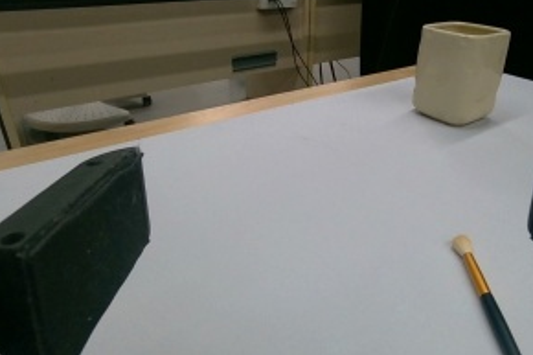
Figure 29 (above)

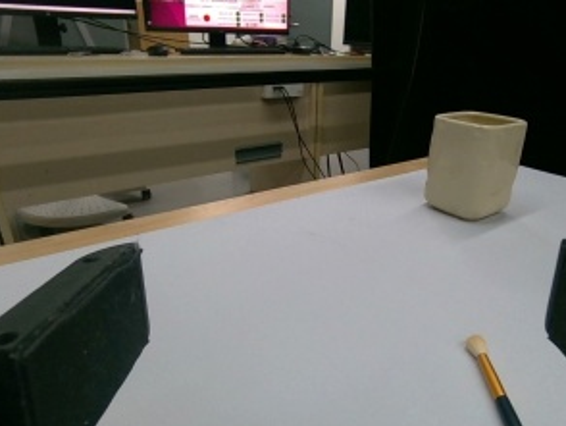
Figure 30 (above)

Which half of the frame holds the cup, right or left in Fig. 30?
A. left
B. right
B. right

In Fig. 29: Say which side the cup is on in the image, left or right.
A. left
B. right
B. right

